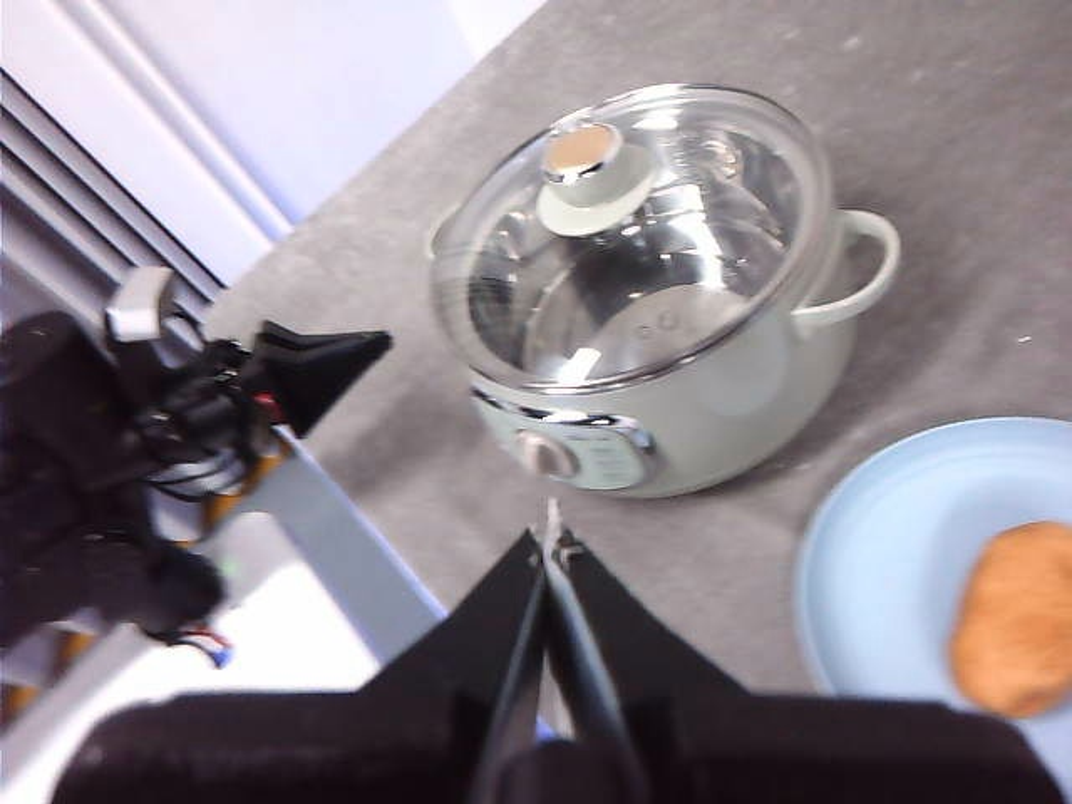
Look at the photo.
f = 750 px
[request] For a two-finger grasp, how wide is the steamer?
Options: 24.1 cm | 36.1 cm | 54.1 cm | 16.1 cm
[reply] 24.1 cm
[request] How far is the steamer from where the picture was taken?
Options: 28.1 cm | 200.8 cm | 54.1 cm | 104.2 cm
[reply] 54.1 cm
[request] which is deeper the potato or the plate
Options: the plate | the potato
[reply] the plate
